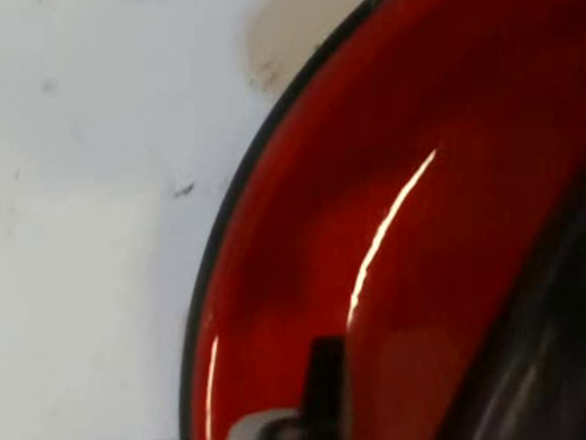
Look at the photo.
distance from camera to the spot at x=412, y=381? approx. 23.1 centimeters
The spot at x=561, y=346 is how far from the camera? approx. 18.5 centimeters
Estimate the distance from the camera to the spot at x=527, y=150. approx. 21.5 centimeters
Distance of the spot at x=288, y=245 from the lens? approx. 21.3 centimeters
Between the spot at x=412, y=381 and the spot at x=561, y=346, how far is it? approx. 5.4 centimeters
